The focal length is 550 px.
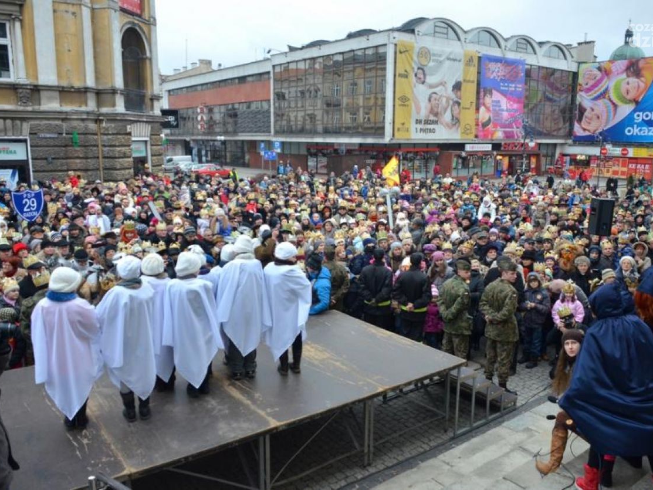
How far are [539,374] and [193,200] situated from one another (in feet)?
43.1

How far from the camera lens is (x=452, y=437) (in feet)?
23.1

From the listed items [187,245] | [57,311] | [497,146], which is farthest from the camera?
[497,146]

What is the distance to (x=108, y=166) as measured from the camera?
824 inches

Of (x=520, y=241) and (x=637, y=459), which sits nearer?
(x=637, y=459)

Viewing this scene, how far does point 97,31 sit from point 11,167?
587 centimetres

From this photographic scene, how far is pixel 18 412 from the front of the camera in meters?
5.63

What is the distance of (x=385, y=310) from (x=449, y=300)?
1.37 meters

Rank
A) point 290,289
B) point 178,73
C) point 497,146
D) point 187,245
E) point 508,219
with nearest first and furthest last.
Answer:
point 290,289 → point 187,245 → point 508,219 → point 497,146 → point 178,73

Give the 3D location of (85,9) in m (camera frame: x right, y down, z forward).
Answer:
(-8.53, -8.36, 19.64)

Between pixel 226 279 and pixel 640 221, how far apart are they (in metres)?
12.3

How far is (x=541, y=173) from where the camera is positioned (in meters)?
50.6

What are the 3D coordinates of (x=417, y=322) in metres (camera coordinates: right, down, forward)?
(1.44, 1.23, 8.69)

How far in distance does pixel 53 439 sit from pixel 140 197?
13.2 metres

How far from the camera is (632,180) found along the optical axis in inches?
1208

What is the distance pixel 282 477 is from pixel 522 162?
47.0 meters

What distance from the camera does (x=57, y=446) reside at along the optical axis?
5.02m

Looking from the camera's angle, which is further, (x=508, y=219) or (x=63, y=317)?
(x=508, y=219)

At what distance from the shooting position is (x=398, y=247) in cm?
987

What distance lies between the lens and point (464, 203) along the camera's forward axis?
19.1 metres

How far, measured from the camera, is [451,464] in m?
6.28

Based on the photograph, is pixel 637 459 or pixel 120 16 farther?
pixel 120 16

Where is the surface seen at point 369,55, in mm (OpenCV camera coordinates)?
(3007, -13279, 38489)
